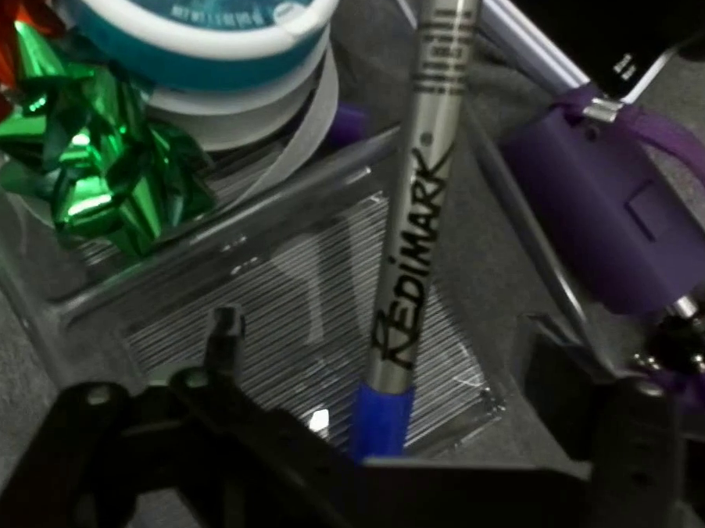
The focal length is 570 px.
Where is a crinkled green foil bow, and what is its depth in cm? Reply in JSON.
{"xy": [113, 162], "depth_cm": 14.5}
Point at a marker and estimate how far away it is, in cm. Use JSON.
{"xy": [402, 287], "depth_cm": 15.8}
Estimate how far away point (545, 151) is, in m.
0.193
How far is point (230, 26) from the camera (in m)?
0.145
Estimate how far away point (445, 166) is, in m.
0.148
